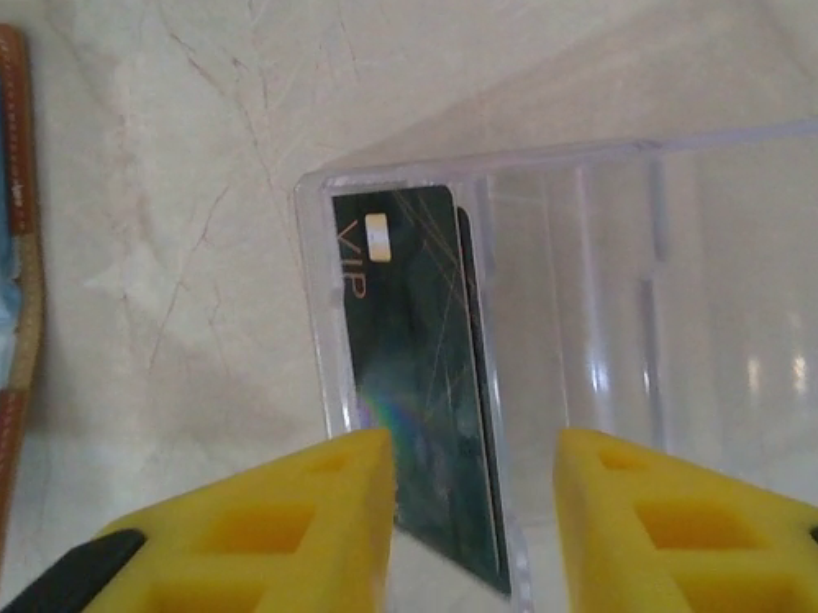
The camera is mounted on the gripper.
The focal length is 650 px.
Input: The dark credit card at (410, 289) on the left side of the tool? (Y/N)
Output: Y
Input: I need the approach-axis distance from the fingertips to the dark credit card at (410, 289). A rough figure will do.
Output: That'd be 6 cm.
